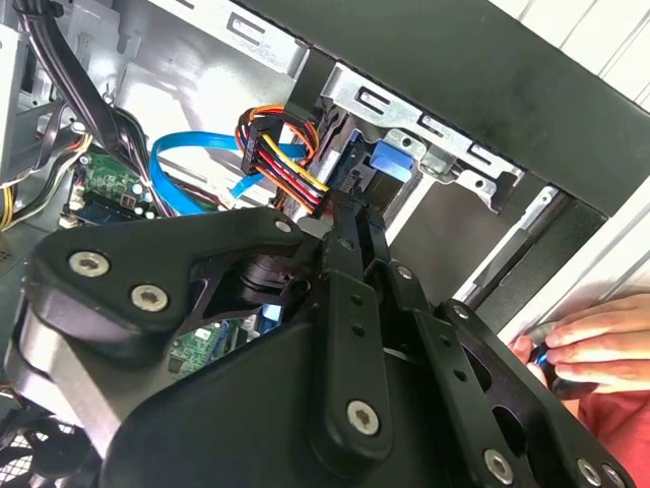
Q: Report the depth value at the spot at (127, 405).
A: 6.3 cm
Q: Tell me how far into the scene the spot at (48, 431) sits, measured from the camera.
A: 34.6 cm
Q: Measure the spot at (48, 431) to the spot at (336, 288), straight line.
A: 38.3 cm
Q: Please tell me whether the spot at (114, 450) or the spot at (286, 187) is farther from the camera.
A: the spot at (286, 187)
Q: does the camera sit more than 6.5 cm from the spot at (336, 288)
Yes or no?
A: yes
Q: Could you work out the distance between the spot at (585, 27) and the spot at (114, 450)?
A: 36.8 cm
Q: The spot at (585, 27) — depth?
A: 28.7 cm
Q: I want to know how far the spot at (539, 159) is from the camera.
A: 14.4 cm
